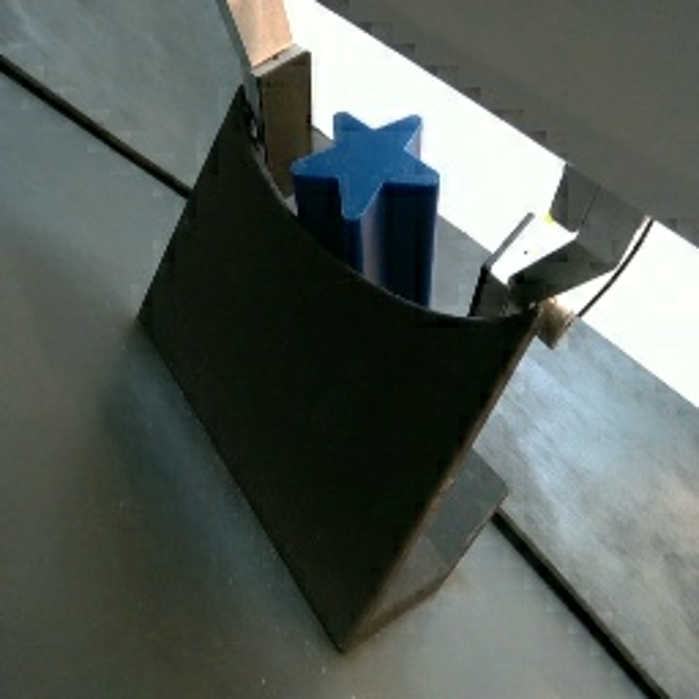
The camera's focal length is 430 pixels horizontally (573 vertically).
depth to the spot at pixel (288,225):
5.1 inches.
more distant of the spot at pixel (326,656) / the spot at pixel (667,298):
The spot at pixel (667,298).
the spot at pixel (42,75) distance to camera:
12.4 inches.
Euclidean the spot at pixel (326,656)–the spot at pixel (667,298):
18.4 inches.
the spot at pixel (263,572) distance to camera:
4.1 inches.
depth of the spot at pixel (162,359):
6.0 inches.
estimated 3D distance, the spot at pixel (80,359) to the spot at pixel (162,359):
1.4 inches.
